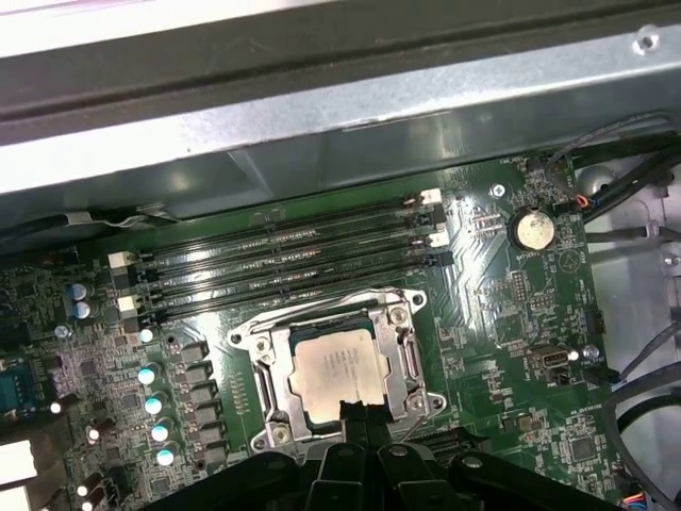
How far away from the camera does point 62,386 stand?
0.691 ft

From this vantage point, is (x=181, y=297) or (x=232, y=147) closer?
(x=232, y=147)

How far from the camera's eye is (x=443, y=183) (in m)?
0.219

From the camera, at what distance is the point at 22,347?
207mm

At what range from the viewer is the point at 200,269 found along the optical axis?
21.1 centimetres

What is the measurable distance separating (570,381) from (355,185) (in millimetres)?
158

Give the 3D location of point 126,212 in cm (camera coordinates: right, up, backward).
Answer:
(-9.4, 2.1, -18.3)

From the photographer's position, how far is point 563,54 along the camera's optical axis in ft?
0.219

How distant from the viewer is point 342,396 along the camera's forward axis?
21.2 centimetres

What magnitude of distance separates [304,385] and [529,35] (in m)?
0.182

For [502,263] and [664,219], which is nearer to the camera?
[502,263]

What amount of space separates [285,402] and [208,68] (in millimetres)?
181

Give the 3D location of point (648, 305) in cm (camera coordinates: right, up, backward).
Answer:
(18.1, -2.6, -24.4)

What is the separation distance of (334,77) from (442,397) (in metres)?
0.195

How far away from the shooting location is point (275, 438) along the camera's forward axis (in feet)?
0.698

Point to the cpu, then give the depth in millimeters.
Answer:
(339, 367), 211 millimeters

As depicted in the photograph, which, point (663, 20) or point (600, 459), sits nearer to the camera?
point (663, 20)

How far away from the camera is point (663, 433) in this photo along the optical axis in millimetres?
247
